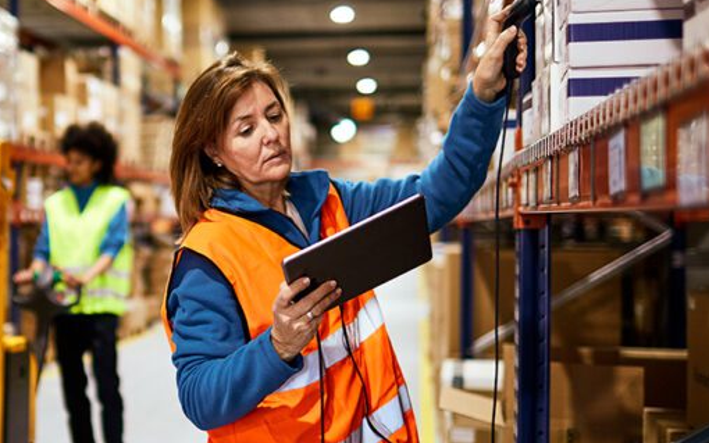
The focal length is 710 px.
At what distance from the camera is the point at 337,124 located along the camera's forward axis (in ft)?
80.5

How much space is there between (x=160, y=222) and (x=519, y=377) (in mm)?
7612

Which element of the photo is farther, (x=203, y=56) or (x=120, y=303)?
(x=203, y=56)

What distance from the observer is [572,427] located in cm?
210

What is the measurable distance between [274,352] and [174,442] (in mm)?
3255

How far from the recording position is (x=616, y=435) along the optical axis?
6.97 ft

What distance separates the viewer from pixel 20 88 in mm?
5615

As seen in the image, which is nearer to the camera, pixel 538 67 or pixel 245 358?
pixel 245 358

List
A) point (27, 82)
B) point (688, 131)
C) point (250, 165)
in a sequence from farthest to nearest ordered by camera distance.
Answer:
point (27, 82)
point (250, 165)
point (688, 131)

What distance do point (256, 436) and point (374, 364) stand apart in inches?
12.3

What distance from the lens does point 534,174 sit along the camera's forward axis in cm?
170

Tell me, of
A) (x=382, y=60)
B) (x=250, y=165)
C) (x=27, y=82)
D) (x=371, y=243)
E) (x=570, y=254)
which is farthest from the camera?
(x=382, y=60)

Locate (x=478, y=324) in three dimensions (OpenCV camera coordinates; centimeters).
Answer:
(74, 61, 421)

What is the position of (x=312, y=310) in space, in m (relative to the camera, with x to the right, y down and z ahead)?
(-0.08, 0.17, 1.37)

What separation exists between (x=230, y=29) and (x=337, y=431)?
14.0m

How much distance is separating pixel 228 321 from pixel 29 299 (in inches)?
96.1

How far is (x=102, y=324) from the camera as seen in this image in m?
3.68

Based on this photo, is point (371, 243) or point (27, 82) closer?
point (371, 243)

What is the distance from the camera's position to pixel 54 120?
20.4 feet

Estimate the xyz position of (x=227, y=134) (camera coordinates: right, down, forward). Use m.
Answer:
(-0.30, -0.21, 1.67)

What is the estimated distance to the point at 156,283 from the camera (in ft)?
29.6

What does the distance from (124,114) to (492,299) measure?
5.25 meters

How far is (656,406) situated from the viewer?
2.70 meters
